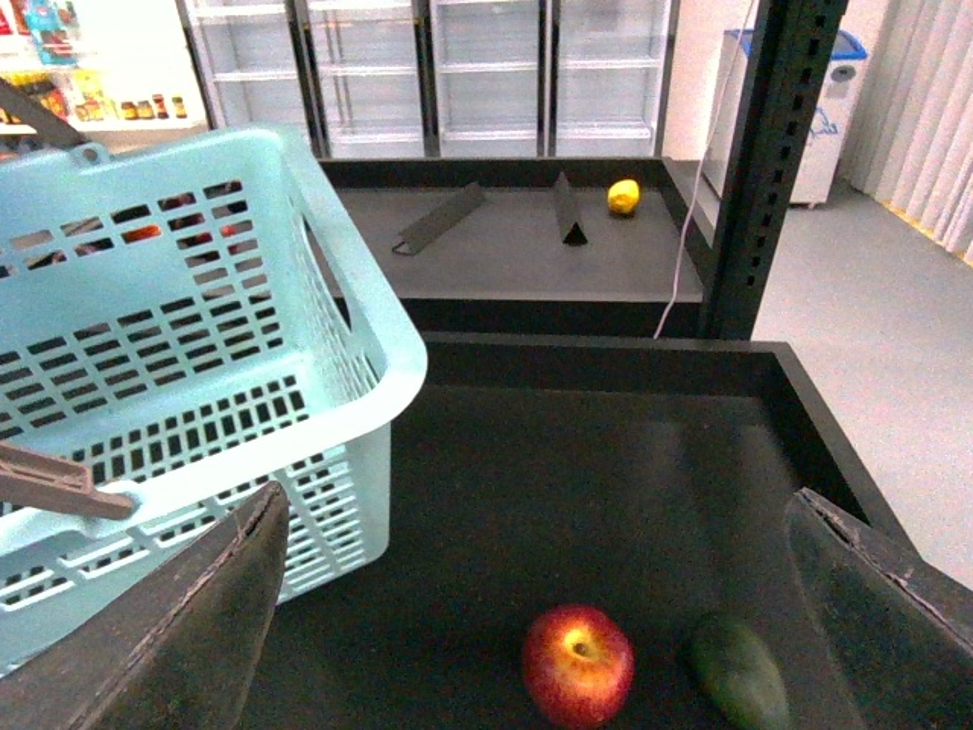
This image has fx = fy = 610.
If you rotated the image a full 360 degrees, which side of the green oval fruit at pixel (738,672) would the apple be on, left or right? left
Nudging the apple sideways with fingers on its right side in the camera's view: toward the gripper or away from the gripper? toward the gripper
Do you agree or disagree: the gripper isn't to the right of the green oval fruit at pixel (738,672) in the wrist camera image. agree
